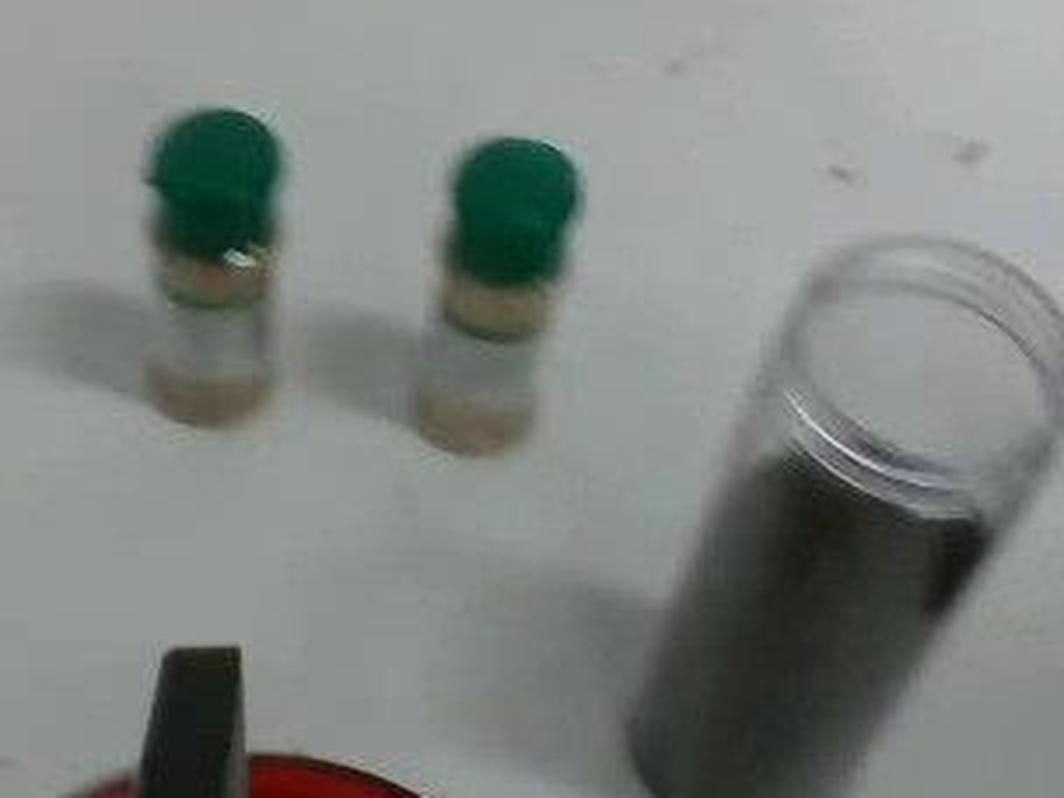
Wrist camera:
[request] Work out how far the spice bottle at pixel (x=516, y=194) is from the camera's viewpoint.
1) 558 millimeters 2) 1091 millimeters
[reply] 1) 558 millimeters
[request] Looking at the picture, what's the actual width of the spice bottle at pixel (x=516, y=194)?
1) 31 millimeters 2) 44 millimeters
[reply] 1) 31 millimeters
